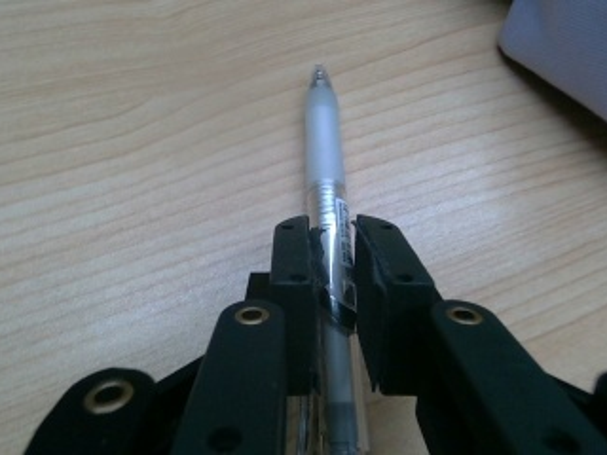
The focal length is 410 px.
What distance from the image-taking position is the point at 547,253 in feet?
0.399

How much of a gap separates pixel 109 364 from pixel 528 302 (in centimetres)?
11.3

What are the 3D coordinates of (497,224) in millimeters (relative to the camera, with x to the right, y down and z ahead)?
(59, -1, 126)

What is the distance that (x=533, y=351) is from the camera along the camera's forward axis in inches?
4.24

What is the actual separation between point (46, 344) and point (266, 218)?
68 mm

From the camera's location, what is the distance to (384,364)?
0.254ft

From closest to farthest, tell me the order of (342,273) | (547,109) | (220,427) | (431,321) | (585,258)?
(220,427) → (431,321) → (342,273) → (585,258) → (547,109)

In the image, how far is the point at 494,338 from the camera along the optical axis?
0.065m

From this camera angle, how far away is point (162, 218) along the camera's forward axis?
12.4cm

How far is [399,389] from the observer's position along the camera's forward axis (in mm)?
78

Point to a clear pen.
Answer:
(323, 143)

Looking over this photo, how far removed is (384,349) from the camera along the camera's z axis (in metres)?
0.077

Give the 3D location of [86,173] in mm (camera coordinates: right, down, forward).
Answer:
(-70, -18, 131)

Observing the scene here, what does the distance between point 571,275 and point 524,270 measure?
0.013 metres

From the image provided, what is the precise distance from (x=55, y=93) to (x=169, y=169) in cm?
5.9

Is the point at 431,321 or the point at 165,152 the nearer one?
the point at 431,321

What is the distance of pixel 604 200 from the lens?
13.1cm

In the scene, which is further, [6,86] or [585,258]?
[6,86]
